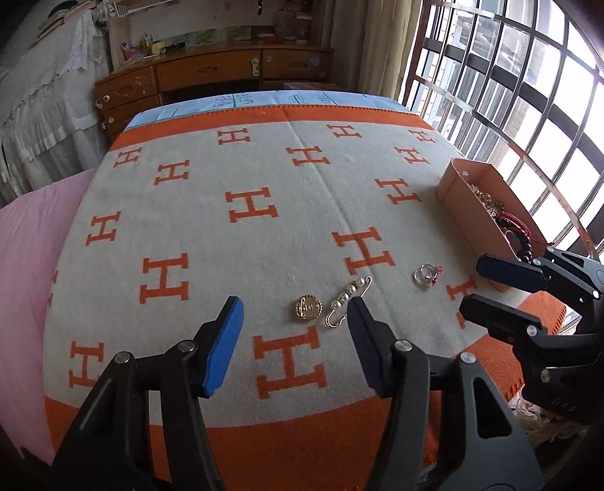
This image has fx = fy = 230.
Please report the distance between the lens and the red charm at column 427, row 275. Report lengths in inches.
7.3in
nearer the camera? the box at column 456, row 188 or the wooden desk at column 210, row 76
The box
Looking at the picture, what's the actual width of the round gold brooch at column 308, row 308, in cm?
1.9cm
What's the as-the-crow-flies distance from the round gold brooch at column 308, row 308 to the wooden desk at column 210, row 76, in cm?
110.3cm
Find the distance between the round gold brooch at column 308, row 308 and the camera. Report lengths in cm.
16.2cm
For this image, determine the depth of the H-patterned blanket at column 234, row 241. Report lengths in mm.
196mm
